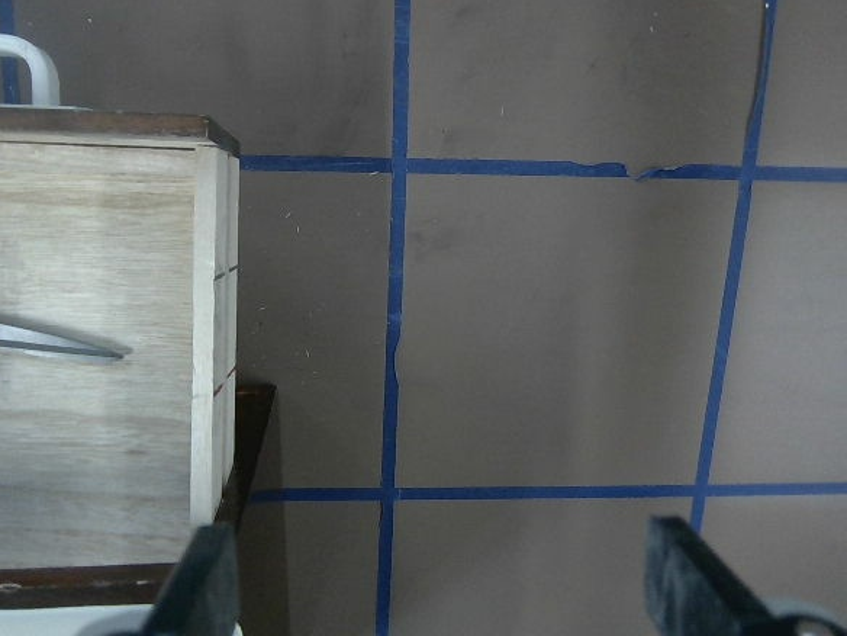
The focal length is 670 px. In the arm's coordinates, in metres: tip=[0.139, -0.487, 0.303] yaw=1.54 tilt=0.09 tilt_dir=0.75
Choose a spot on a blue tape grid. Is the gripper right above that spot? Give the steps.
Blue tape grid: pixel (7, 90)
Spot straight below the gripper: (378, 301)
Gap right in the image ≈ -0.229 m
Gap up in the image ≈ 0.144 m
Image right, in the arm's axes = (cos(yaw), sin(yaw)) = (cos(1.54), sin(1.54)) = (0.031, 1.000)
Image up, in the arm's axes = (-sin(yaw), cos(yaw)) = (-1.000, 0.031)
Move = gap right × image right + gap up × image up = -0.229 × (0.031, 1.000) + 0.144 × (-1.000, 0.031) = (-0.151, -0.225) m
New position = tip + move = (0.139, -0.487) + (-0.151, -0.225) = (-0.012, -0.712) m
Length of the move = √((-0.151)² + (-0.225)²) = 0.271 m
Lined up (within 0.02 m)? 0.271 ≥ 0.02, so no
